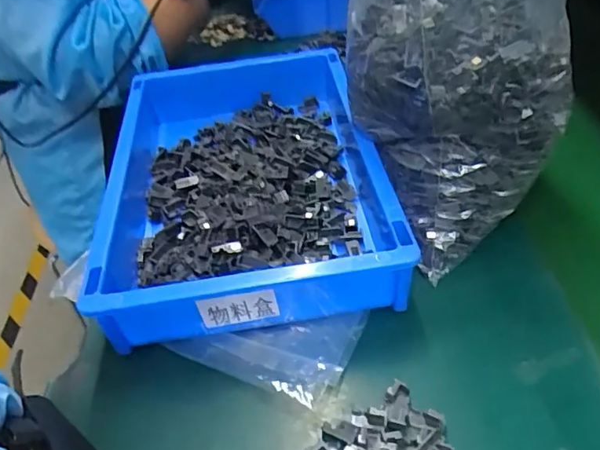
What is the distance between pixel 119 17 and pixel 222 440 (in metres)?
0.494

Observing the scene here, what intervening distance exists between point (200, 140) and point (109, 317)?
0.249 meters

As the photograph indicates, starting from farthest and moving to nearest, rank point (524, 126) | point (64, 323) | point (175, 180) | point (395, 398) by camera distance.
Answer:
point (64, 323) → point (175, 180) → point (524, 126) → point (395, 398)

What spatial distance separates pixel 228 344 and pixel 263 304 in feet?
0.144

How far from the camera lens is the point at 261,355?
0.351 meters

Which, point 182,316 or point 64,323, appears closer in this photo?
point 182,316

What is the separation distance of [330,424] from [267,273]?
0.098 meters

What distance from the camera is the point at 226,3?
0.719 m

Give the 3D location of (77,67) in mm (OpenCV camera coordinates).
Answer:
(-253, -180, 593)

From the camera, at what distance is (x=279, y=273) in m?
0.312

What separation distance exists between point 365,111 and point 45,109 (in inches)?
21.06

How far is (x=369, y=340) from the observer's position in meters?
0.357

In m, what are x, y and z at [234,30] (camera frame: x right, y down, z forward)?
(-0.098, -0.290, 0.775)

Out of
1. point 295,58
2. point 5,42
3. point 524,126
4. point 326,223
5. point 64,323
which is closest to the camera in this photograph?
point 524,126

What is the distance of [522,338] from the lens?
0.346 m

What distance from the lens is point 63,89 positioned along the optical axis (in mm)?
616

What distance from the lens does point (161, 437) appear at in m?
0.327

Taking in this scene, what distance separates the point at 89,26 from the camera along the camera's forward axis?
0.601 meters

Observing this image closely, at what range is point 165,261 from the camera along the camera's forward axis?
15.65 inches

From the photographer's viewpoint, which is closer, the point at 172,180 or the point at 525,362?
the point at 525,362

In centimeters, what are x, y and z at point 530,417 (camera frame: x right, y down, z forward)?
(13.6, 11.3, 30.7)

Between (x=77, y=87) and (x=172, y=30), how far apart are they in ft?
0.572
